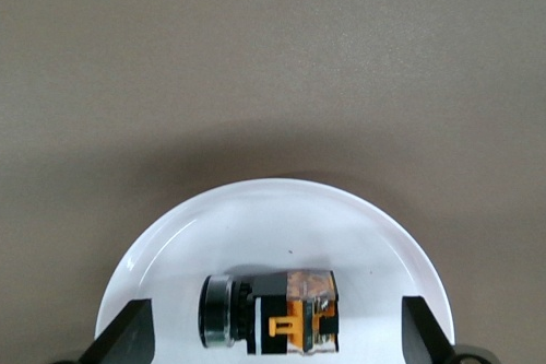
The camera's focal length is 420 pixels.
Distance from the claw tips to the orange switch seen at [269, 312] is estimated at 0.040 metres.
